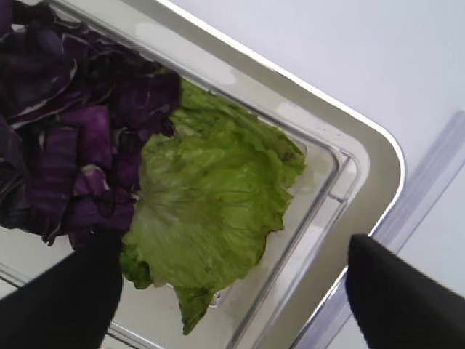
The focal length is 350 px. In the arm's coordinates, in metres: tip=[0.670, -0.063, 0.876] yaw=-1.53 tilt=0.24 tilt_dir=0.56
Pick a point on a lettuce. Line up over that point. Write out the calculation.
Lettuce: pixel (211, 211)
Spot straight below the gripper: (248, 203)
Offset right in the picture ≈ -0.018 m
Offset up in the picture ≈ -0.002 m
Picture right, in the arm's axes = (cos(yaw), sin(yaw)) = (cos(-1.53), sin(-1.53)) = (0.041, -0.999)
Picture up, in the arm's axes = (-sin(yaw), cos(yaw)) = (0.999, 0.041)
Move = offset right * picture right + offset up * picture up = -0.018 * (0.041, -0.999) + (-0.002) * (0.999, 0.041) = (-0.003, 0.018) m
Target = tip + move = (0.670, -0.063) + (-0.003, 0.018) = (0.667, -0.045) m
Distance to move = sqrt((-0.003)^2 + 0.018^2) = 0.018 m
Lined up already (within 0.02 m)? 0.018 < 0.02, so yes
